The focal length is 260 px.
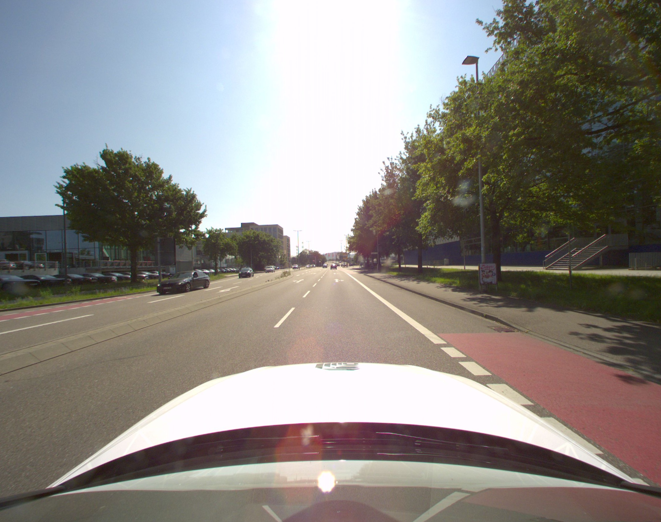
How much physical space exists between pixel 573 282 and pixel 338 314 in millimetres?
14753

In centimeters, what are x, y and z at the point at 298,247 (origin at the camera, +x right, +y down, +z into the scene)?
(-839, -347, 6900)

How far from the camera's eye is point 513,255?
35782 millimetres

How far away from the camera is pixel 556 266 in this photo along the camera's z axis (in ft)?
78.0

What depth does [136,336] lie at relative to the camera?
19.4 ft

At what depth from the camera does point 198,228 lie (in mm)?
34221

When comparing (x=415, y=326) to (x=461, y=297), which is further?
(x=461, y=297)

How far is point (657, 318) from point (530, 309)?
7.44 ft

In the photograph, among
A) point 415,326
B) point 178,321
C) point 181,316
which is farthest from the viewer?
point 181,316

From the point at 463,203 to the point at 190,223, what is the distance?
28.8m

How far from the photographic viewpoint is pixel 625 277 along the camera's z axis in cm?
1377

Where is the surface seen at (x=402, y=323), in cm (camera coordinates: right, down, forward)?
(181, 156, 660)

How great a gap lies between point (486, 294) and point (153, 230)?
1070 inches

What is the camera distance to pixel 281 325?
6.62m

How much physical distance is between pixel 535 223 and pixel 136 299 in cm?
2737

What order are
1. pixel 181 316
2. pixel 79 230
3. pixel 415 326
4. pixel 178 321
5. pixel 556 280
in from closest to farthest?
pixel 415 326, pixel 178 321, pixel 181 316, pixel 556 280, pixel 79 230

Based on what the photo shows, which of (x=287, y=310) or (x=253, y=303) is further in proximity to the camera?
(x=253, y=303)

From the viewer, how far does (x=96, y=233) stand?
25587mm

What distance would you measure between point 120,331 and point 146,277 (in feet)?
116

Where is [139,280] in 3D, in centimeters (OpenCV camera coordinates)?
(-2145, 219, 2974)

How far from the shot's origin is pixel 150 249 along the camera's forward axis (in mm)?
32799

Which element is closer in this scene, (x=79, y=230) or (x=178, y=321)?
(x=178, y=321)

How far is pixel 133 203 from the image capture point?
24.4 meters
